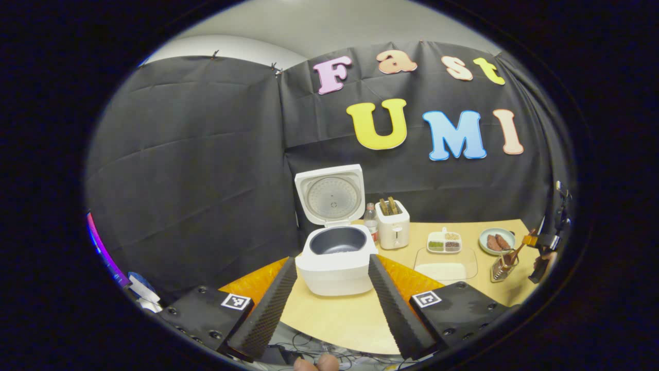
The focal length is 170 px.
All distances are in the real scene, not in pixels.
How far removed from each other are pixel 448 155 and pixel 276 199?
3.787 ft

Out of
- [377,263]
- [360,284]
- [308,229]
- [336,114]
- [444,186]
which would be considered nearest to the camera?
[377,263]

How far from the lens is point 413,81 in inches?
26.43

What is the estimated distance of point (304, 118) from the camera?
3.718 ft

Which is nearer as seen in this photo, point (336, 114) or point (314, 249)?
point (314, 249)

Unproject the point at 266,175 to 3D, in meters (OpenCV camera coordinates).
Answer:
(-0.430, -0.092, 1.067)

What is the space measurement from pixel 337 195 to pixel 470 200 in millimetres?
826

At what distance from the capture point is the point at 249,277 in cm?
9.3

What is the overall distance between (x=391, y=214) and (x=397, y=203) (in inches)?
4.60

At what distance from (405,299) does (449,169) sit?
95.8 cm

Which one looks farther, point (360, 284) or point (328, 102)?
point (328, 102)

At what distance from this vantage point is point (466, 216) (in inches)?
29.62

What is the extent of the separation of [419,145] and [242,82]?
1.311 meters

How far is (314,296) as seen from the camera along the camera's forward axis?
0.472 m

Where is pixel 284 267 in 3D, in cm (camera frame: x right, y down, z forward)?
(-3.7, 7.5, 11.7)

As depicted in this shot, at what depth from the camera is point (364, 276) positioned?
40.7 cm

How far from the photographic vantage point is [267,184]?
1064mm

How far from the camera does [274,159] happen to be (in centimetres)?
113.0

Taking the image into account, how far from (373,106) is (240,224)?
3.704 ft

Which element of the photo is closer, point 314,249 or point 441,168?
point 314,249

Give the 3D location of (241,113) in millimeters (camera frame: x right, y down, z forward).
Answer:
(-593, -567, 887)

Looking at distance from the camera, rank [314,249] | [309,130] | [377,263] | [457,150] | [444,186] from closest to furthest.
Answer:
[377,263] → [314,249] → [457,150] → [444,186] → [309,130]

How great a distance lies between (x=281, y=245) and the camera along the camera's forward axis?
1099 millimetres
